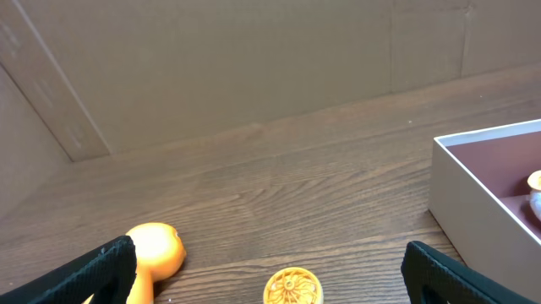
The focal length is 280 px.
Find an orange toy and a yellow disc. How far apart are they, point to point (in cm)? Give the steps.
Orange toy: at (161, 252), depth ≈ 28.2 cm
Yellow disc: at (293, 285), depth ≈ 23.8 cm
Offset in the image plane ≈ 13.4 cm
Depth offset = 28.2 − 23.8 = 4.4 cm
Straight-line distance = √(offset in the image plane² + depth offset²) = √(13.4² + 4.4²) = 14.1 cm
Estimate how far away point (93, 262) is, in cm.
7.3
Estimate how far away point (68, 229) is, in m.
0.433
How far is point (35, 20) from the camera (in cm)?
49.6
